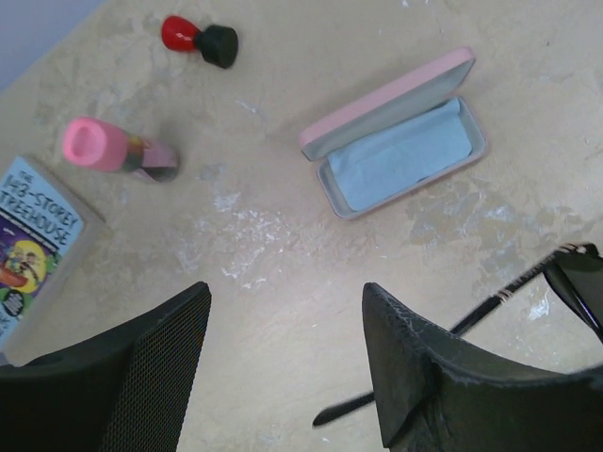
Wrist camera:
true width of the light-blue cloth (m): 0.060
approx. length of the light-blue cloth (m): 0.136
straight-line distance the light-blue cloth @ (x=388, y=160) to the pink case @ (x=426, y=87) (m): 0.084
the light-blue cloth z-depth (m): 0.375
